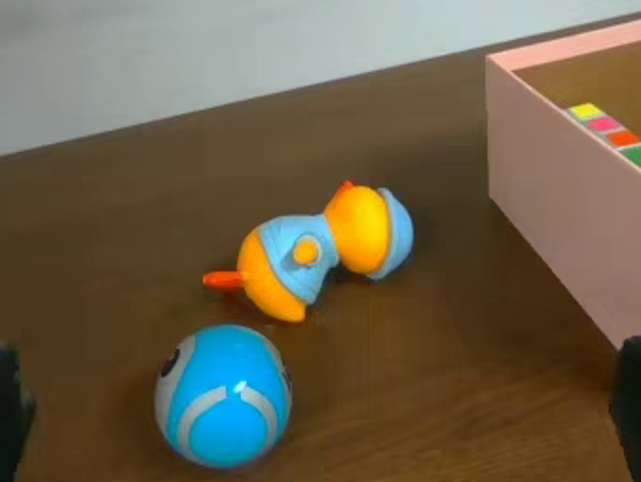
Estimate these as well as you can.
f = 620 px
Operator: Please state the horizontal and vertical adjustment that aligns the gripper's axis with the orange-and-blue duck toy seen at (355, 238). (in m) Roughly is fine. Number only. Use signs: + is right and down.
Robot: (0.02, 0.12)
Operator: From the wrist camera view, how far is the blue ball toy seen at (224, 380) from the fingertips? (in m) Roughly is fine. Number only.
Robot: 0.17
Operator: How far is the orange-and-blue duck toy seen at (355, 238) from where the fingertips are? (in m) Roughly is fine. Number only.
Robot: 0.25
